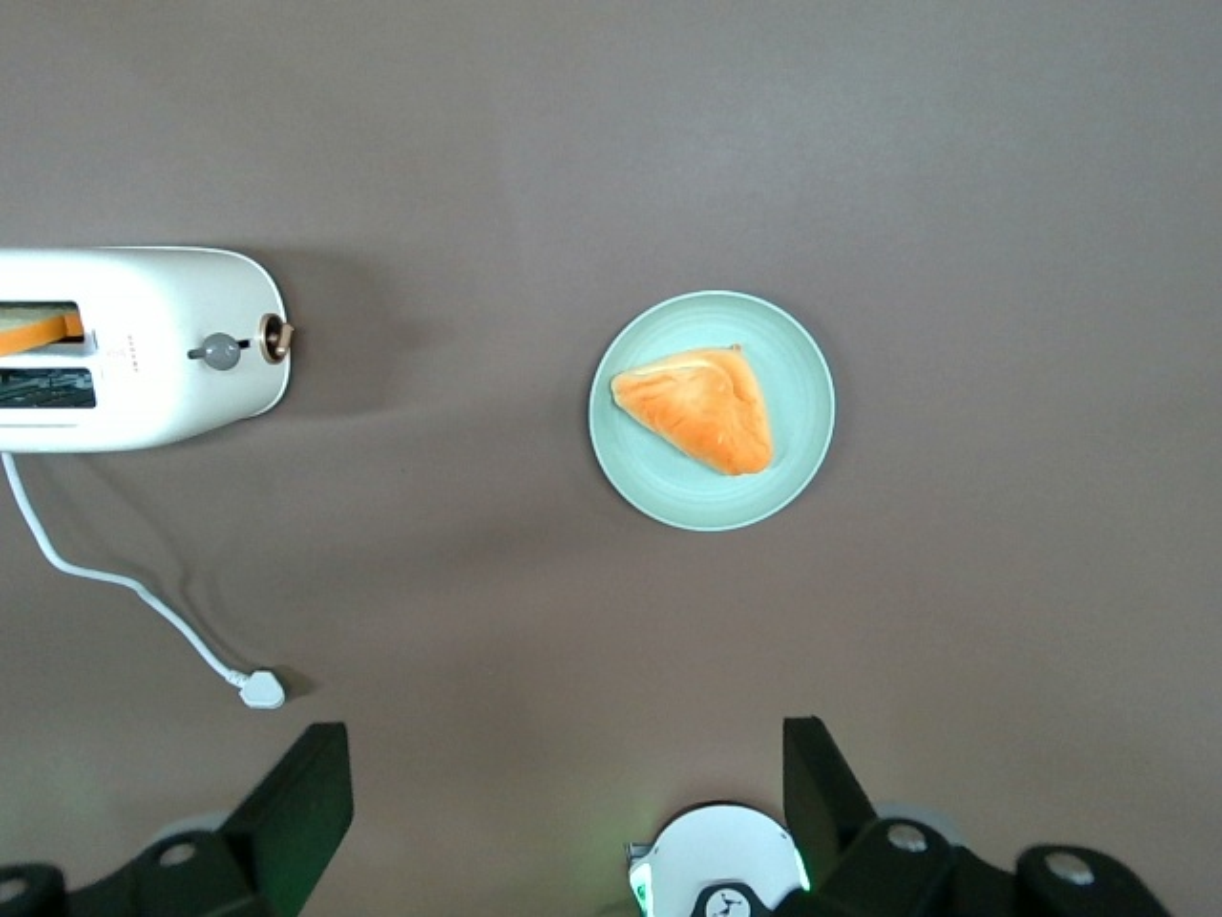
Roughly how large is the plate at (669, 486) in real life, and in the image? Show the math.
True size ≈ 19.9 cm
Edges: (590, 410), (833, 410)
Size in the image = 833 − 590 = 243 px
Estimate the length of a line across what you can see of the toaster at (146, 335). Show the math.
True size ≈ 13.0 cm
Edges: (146, 247), (146, 446)
Size in the image = 446 − 247 = 199 px
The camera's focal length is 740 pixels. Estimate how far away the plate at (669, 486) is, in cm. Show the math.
Depth = focal length × true size / size in the image = 740 × 19.9 / 243 = 60.6 cm
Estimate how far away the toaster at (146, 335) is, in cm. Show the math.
Depth = focal length × true size / size in the image = 740 × 13.0 / 199 = 48.3 cm
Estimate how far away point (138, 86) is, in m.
0.567
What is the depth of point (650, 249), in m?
0.587
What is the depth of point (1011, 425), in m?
0.615
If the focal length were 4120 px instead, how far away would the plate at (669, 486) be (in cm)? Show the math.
Depth = focal length × true size / size in the image = 4120 × 19.9 / 243 = 337.4 cm
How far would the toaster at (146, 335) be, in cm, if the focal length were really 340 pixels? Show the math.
Depth = focal length × true size / size in the image = 340 × 13.0 / 199 = 22.2 cm
